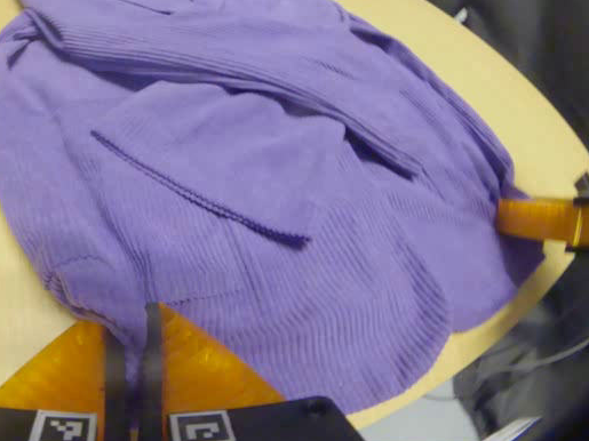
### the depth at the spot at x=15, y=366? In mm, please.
Approx. 117 mm

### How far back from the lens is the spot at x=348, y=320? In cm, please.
Approx. 18.3 cm

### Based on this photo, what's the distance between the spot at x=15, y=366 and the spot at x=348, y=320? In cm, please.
Approx. 15.9 cm

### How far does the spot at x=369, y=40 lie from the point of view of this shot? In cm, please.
Approx. 40.4 cm

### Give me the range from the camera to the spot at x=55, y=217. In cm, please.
Approx. 14.6 cm

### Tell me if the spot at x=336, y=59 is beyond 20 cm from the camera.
Yes

